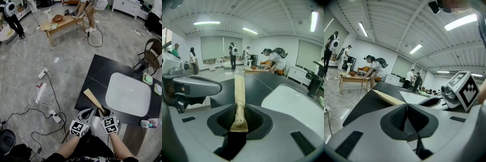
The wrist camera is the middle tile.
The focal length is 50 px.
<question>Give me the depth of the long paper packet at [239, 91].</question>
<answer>~13.9 centimeters</answer>
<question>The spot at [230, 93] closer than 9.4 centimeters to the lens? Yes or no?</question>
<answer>no</answer>
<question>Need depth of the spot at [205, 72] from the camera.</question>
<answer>~254.7 centimeters</answer>
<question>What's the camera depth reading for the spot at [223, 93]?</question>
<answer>~15.9 centimeters</answer>
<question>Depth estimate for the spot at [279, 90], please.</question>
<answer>~19.2 centimeters</answer>
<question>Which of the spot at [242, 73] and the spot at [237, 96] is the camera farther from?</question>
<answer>the spot at [242, 73]</answer>
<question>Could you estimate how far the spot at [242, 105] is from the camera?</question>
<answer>~10.9 centimeters</answer>
